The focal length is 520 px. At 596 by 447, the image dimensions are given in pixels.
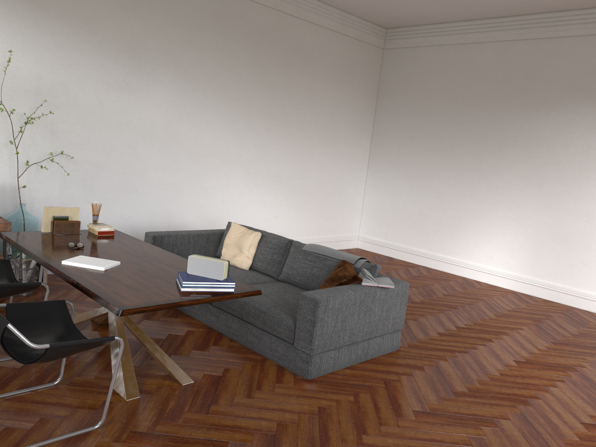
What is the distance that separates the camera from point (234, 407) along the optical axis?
3.41 metres

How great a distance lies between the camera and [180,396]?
3.46 m

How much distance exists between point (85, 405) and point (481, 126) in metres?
6.93

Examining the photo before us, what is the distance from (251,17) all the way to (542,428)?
6107mm

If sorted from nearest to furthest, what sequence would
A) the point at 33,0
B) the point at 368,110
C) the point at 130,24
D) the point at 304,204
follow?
1. the point at 33,0
2. the point at 130,24
3. the point at 304,204
4. the point at 368,110

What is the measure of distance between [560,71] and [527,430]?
554cm

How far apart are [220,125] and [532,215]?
4.67 meters

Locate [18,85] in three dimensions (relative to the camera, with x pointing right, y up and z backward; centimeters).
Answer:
(-288, 154, -532)

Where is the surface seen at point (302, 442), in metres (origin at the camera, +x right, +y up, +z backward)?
(0.03, -1.24, -3.08)

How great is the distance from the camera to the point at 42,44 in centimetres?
541

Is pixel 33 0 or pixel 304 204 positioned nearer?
pixel 33 0

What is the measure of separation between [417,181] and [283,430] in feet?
21.1

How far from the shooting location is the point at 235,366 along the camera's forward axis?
13.2 ft

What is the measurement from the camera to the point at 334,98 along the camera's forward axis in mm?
8642

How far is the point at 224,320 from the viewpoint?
464 centimetres

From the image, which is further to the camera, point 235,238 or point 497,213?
point 497,213

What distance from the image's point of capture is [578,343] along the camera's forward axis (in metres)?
5.57

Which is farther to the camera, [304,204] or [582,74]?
[304,204]

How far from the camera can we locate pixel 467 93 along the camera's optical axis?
818 cm

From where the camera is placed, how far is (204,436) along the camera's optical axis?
9.92 feet

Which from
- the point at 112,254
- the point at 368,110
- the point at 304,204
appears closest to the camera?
the point at 112,254

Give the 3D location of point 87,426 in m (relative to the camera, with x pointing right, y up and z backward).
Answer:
(-1.22, -1.11, -2.99)

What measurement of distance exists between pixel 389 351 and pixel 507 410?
1145 millimetres
